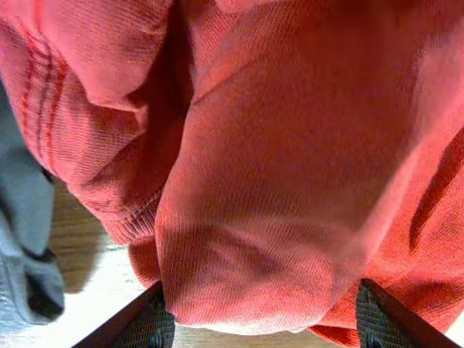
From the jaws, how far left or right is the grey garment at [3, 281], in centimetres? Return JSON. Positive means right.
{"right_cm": -11.0}
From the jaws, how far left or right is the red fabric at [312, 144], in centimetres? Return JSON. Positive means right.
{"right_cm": 1.3}
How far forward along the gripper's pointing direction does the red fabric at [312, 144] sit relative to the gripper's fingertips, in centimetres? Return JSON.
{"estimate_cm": 1.2}
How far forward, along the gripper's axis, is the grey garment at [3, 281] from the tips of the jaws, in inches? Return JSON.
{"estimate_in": 1.3}
